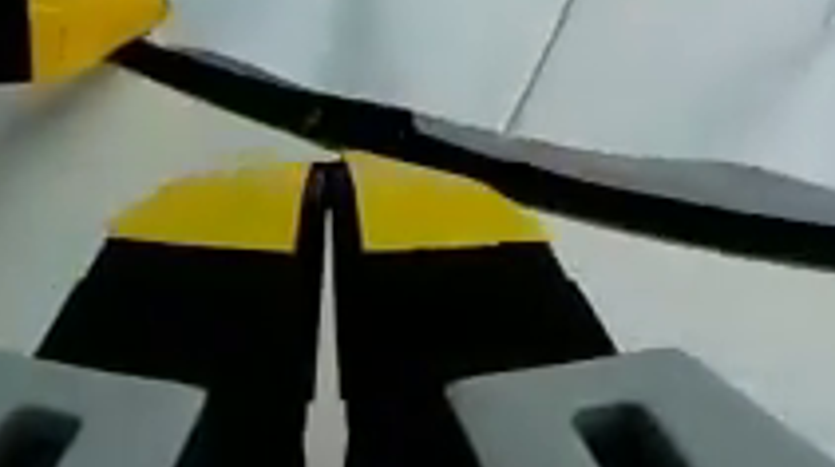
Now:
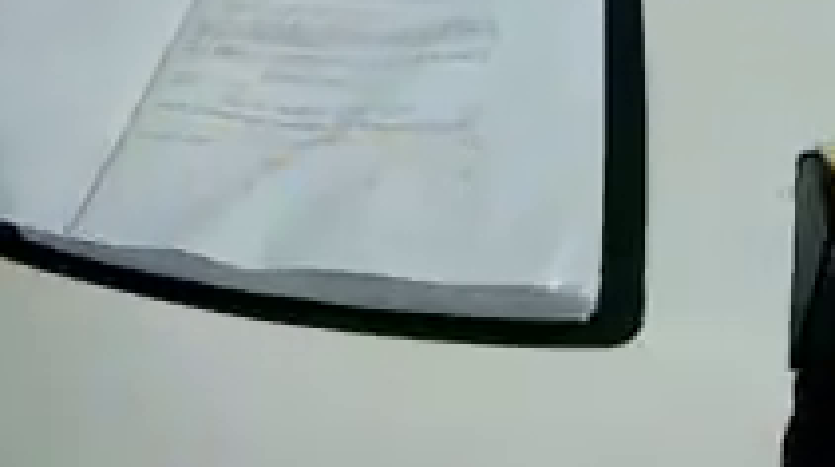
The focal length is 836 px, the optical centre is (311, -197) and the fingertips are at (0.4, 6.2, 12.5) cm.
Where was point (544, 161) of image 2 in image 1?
out of view
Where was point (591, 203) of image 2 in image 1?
out of view
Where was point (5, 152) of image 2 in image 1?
out of view
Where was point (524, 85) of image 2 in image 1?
out of view
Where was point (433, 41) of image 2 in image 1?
out of view
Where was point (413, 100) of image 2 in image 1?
out of view
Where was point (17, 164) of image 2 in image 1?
[406, 12]
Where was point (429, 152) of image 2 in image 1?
out of view
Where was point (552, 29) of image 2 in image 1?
out of view
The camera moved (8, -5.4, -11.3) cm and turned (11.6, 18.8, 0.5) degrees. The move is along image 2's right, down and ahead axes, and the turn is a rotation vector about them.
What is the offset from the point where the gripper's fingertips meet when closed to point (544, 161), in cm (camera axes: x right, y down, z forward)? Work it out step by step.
Same point in image 1: out of view, so can't triangulate
Depth ≈ 25.8 cm
Right of the camera ≈ 7.9 cm
Down from the camera ≈ 12.2 cm
From the fingertips = (right, down, depth) - fingertips = (7.9, 12.2, 25.8) - (0.4, 6.2, 12.5) = (7.5, 6.0, 13.3) cm
Between the fingers? no
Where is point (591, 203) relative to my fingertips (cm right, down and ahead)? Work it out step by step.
Same point in image 1: out of view, so can't triangulate
Depth ≈ 23.7 cm
Right of the camera ≈ 9.0 cm
Down from the camera ≈ 12.9 cm
From the fingertips = (right, down, depth) - fingertips = (9.0, 12.9, 23.7) - (0.4, 6.2, 12.5) = (8.6, 6.7, 11.2) cm
Between the fingers? no
